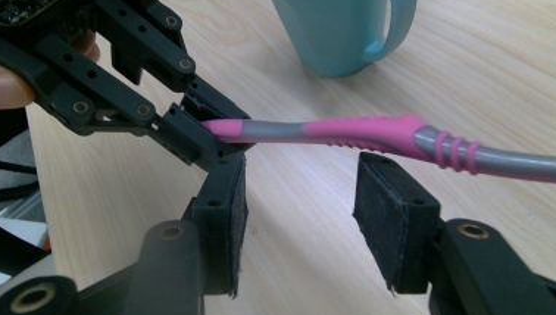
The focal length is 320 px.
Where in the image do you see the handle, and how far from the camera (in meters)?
[343,133], 0.099 meters

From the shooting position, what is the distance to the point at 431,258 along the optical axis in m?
0.08

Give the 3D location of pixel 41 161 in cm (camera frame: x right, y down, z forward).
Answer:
(-25.1, 0.4, 33.3)

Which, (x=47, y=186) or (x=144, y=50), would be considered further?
(x=47, y=186)

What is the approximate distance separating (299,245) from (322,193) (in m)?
0.04

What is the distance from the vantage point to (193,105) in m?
0.15

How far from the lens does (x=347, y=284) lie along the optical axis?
0.19 metres

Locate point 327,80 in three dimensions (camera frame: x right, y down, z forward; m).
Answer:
(0.041, -0.064, 0.266)

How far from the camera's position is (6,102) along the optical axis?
0.11 m

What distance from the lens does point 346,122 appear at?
9.8 cm

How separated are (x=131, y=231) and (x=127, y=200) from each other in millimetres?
31

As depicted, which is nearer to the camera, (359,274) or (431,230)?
(431,230)

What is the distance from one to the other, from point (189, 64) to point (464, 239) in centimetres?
13.0

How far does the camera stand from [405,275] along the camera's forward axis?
78 mm

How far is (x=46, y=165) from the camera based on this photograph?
327mm

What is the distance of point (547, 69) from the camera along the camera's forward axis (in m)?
0.21

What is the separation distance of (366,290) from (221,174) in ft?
0.45

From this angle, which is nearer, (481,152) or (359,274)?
(481,152)
